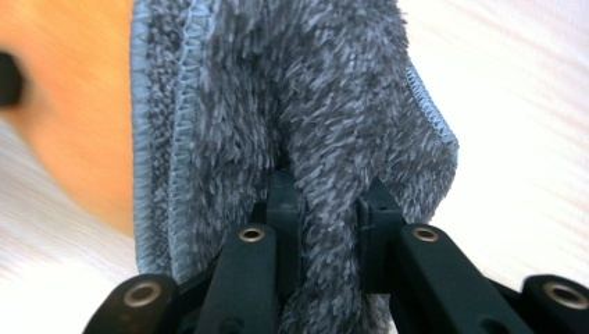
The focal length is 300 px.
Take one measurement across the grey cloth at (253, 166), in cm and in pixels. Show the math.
Actual size: about 10.2 cm
Endpoints: (135, 166), (456, 166)
Size in pixels = 456 - 135 = 321 px
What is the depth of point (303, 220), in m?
0.08
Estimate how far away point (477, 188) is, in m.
0.20
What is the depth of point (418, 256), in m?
0.06
